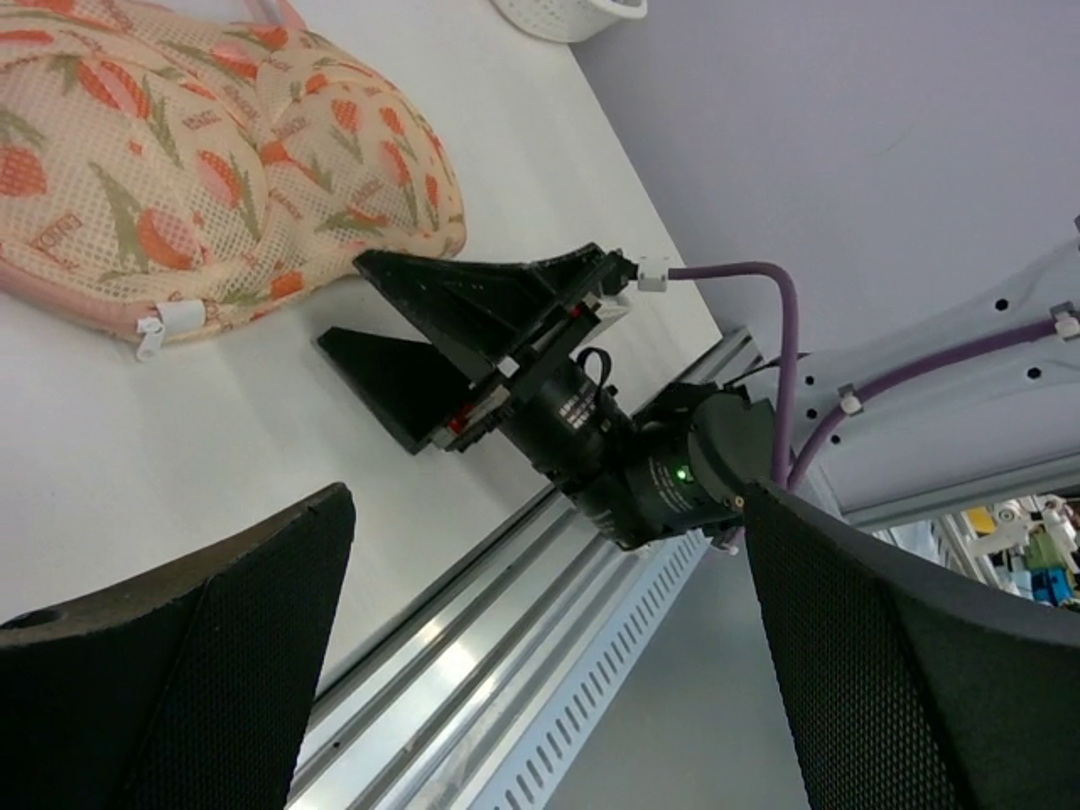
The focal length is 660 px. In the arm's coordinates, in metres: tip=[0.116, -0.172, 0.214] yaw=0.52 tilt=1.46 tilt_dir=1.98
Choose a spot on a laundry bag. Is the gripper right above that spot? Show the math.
Laundry bag: at (199, 169)
Going straight down, the gripper lands at: (193, 635)
Error right in the picture: about -0.067 m
Error up in the picture: about 0.196 m
Picture right, in the arm's axes = (cos(yaw), sin(yaw)) = (cos(0.52), sin(0.52)) = (0.868, 0.497)
Picture up, in the arm's axes = (-sin(yaw), cos(yaw)) = (-0.497, 0.868)
Move = error right * picture right + error up * picture up = -0.067 * (0.868, 0.497) + 0.196 * (-0.497, 0.868) = (-0.156, 0.137) m
Target = tip + move = (0.116, -0.172) + (-0.156, 0.137) = (-0.040, -0.035) m
Length of the move = sqrt((-0.156)^2 + 0.137^2) = 0.208 m
Lined up (within 0.02 m)? 0.208 >= 0.02, so no
